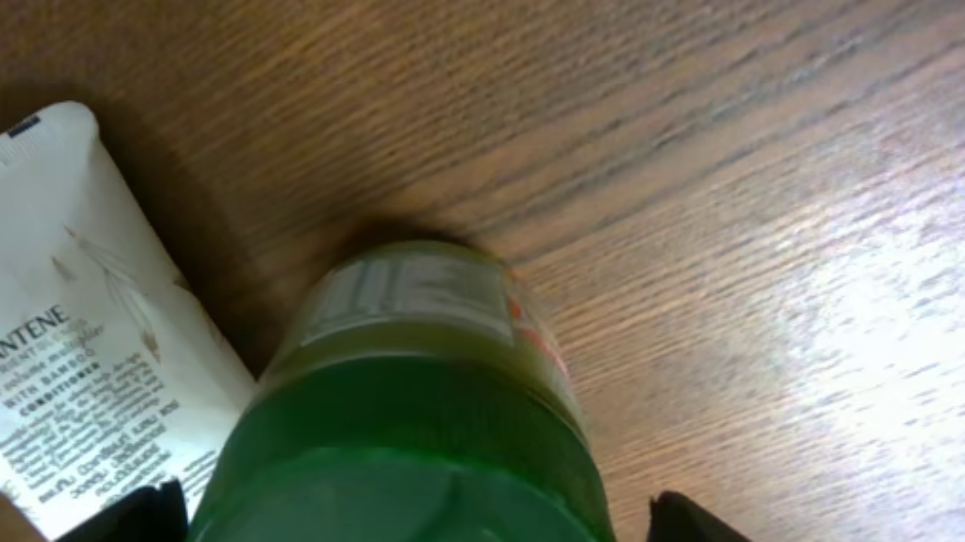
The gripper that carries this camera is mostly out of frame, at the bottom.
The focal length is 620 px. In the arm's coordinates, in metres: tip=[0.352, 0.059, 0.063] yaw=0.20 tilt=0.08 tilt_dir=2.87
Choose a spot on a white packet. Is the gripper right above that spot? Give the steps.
White packet: pixel (2, 292)
Going straight down, the gripper lands at: (398, 526)
Error right in the image: about -0.093 m
Error up in the image: about 0.018 m
Image right, in the arm's axes = (cos(yaw), sin(yaw)) = (cos(0.20), sin(0.20)) = (0.980, 0.199)
Image up, in the arm's axes = (-sin(yaw), cos(yaw)) = (-0.199, 0.980)
Move = error right * image right + error up * image up = -0.093 * (0.980, 0.199) + 0.018 * (-0.199, 0.980) = (-0.095, -0.001) m
Target = tip + move = (0.352, 0.059) + (-0.095, -0.001) = (0.257, 0.058) m
Length of the move = sqrt((-0.095)^2 + (-0.001)^2) = 0.095 m
Lined up (within 0.02 m)? 0.095 >= 0.02, so no
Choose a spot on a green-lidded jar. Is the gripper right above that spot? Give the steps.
Green-lidded jar: pixel (399, 523)
Going straight down, the gripper lands at: (398, 526)
Error right in the image: about 0.001 m
Error up in the image: about 0.013 m
Image right, in the arm's axes = (cos(yaw), sin(yaw)) = (cos(0.20), sin(0.20)) = (0.980, 0.199)
Image up, in the arm's axes = (-sin(yaw), cos(yaw)) = (-0.199, 0.980)
Move = error right * image right + error up * image up = 0.001 * (0.980, 0.199) + 0.013 * (-0.199, 0.980) = (-0.002, 0.013) m
Target = tip + move = (0.352, 0.059) + (-0.002, 0.013) = (0.350, 0.072) m
Length of the move = sqrt((-0.002)^2 + 0.013^2) = 0.013 m
Lined up (within 0.02 m)? 0.013 < 0.02, so yes
